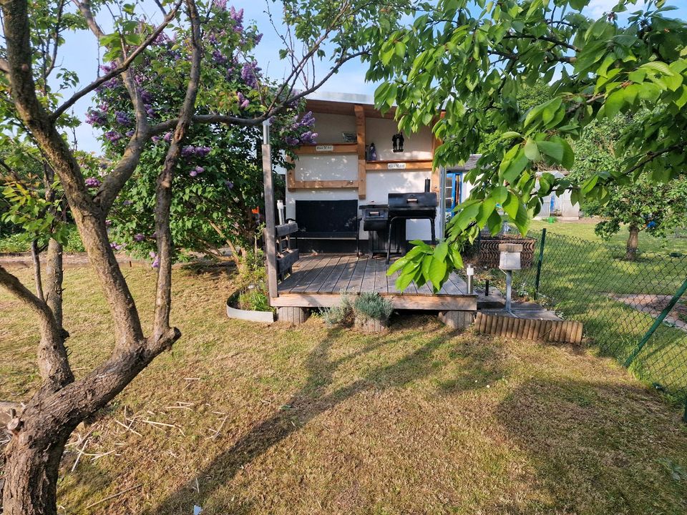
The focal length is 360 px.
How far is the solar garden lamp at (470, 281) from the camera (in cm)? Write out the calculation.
Edge pixels: (470, 264), (470, 294)
Physical span ~ 33.7 cm
Apparent span = 294 - 264 = 30 px
Depth = focal length * physical span / apparent span = 360 * 33.7 / 30 = 404.4 cm
